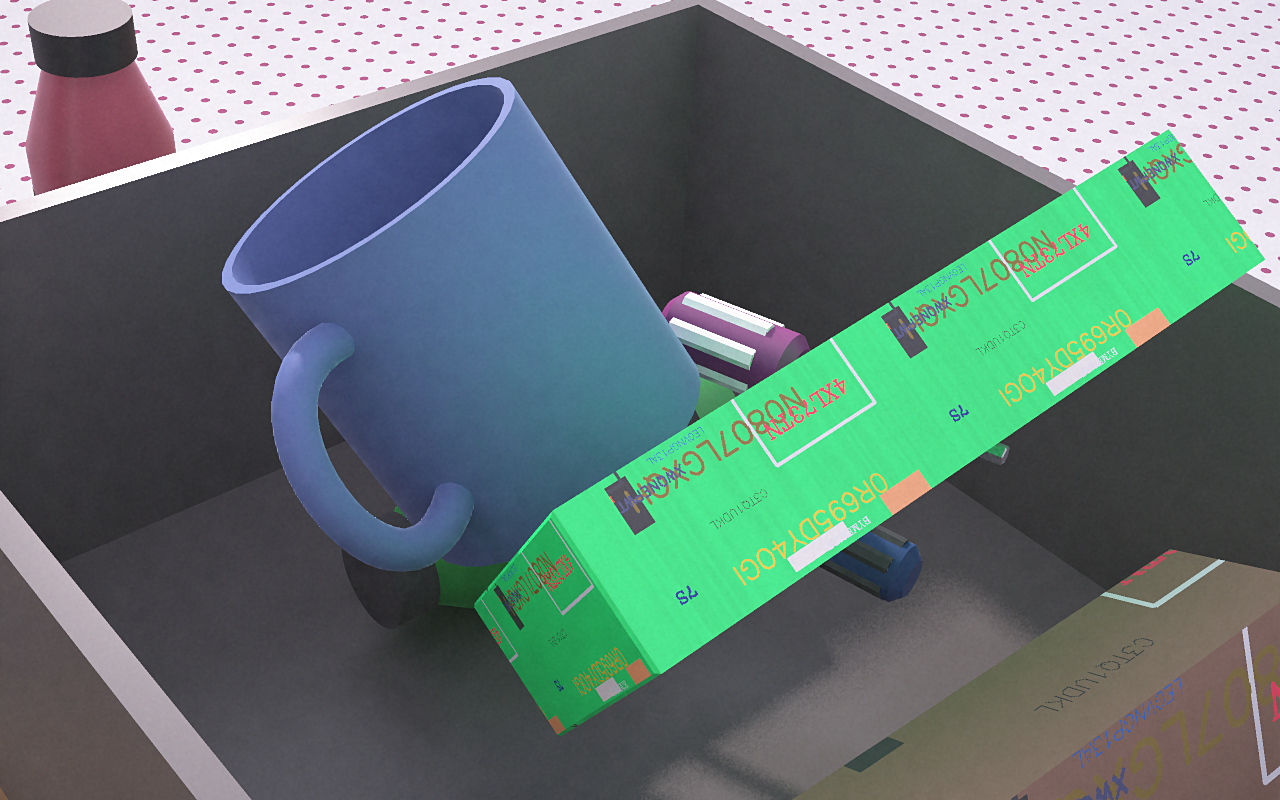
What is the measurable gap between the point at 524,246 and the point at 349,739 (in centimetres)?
15.5

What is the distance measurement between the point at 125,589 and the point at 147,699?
0.657ft

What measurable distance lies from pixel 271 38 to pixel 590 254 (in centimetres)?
243.7

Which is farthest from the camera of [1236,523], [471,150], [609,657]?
[1236,523]

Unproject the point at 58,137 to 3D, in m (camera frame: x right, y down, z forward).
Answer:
(-0.174, -0.079, 0.518)

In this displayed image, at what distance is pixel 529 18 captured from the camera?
2818mm

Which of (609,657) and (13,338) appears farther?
(13,338)

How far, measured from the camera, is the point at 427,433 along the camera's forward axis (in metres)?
0.401

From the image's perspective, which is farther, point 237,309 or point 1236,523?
point 237,309

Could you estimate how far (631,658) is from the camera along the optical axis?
12.54 inches

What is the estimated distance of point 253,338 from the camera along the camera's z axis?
52.3 centimetres

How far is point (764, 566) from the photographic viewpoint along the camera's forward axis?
324 millimetres

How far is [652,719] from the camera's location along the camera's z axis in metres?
0.476

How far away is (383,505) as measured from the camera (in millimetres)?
544

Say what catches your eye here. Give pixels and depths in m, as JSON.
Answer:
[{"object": "box", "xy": [855, 431], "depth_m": 0.338}]

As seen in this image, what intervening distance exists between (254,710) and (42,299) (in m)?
0.125

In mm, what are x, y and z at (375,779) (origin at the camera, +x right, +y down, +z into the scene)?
(-70, 100, 455)

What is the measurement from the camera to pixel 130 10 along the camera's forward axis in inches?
20.36
